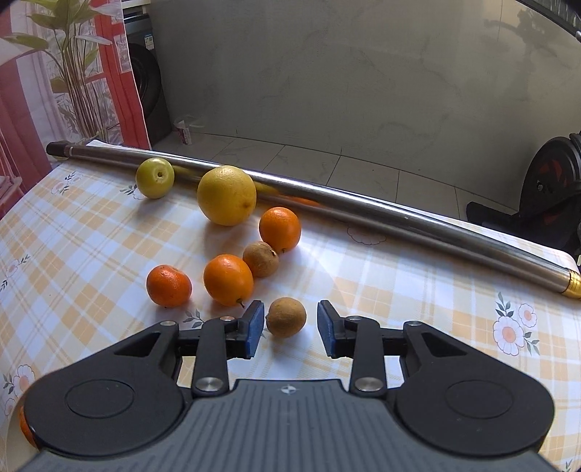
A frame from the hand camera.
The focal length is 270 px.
How far does the camera sit from the yellow citrus at x=226, y=195?
A) 23 centimetres
B) 11 centimetres
C) 49 centimetres
D) 5 centimetres
A
Estimate the depth separation of the spot at x=170, y=25 relative to the green-yellow round fruit at x=155, y=177.
A) 38 centimetres
B) 19 centimetres
C) 75 centimetres
C
Could you estimate how far the spot at x=239, y=69 is from the camera?
A) 114 centimetres
B) 67 centimetres
A
Quick one: the spot at x=450, y=88 or the spot at x=510, y=280, which is farther out from the camera?
A) the spot at x=450, y=88
B) the spot at x=510, y=280
A
Kindly provide the distance between the yellow citrus at x=226, y=195 and the green-yellow round fruit at x=155, y=177.
A) 11 centimetres
B) 19 centimetres
C) 6 centimetres
D) 33 centimetres
A
I need the depth offset of the spot at x=180, y=79 relative to the spot at x=446, y=202, please.
A) 47 centimetres
B) 22 centimetres
C) 104 centimetres
B
